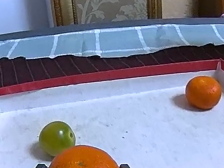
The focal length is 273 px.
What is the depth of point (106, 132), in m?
0.29
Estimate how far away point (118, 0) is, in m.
0.91
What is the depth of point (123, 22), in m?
0.64
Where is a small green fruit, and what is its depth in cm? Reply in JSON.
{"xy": [57, 138], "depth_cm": 24.8}
